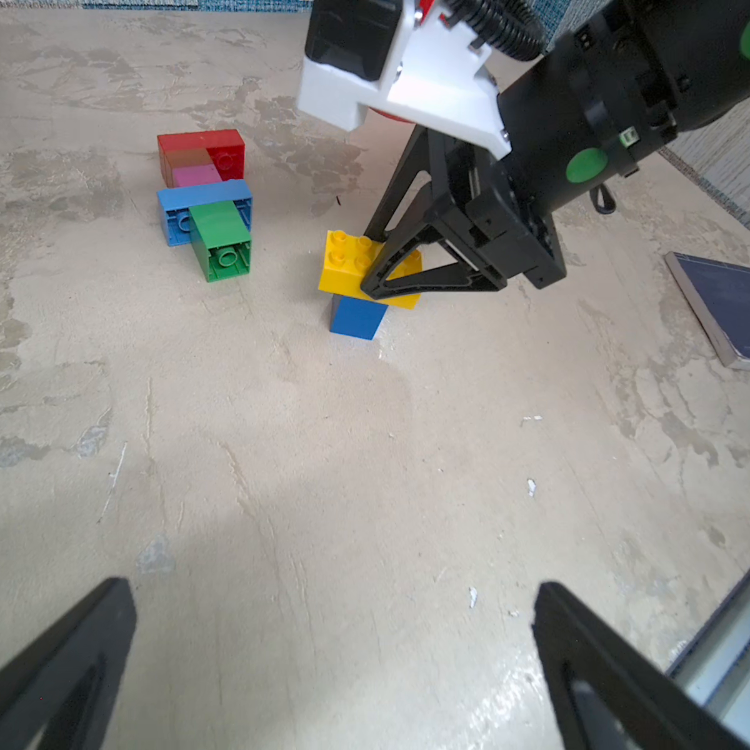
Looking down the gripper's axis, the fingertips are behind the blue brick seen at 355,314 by 7.9 inches.
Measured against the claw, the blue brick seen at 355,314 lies right.
